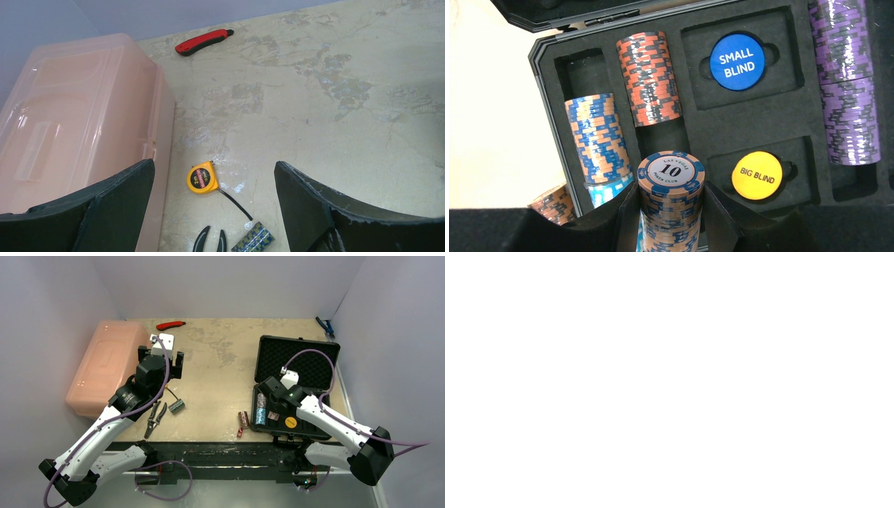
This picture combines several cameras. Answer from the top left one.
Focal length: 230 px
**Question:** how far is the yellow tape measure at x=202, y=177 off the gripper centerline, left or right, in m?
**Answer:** left: 0.037 m

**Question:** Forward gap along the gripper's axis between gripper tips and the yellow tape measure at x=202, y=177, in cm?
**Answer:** roughly 13.7 cm

